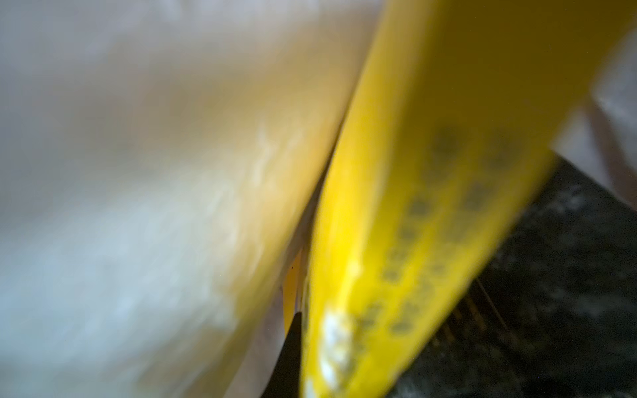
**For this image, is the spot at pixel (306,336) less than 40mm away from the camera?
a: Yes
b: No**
b

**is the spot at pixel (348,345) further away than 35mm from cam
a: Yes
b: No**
a

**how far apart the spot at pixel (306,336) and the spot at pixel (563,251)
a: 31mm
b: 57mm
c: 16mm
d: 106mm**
d

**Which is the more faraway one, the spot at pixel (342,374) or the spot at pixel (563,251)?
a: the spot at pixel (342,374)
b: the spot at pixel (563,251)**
b

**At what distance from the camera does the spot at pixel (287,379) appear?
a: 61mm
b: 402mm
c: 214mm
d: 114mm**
a

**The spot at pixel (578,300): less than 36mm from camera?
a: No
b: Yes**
a

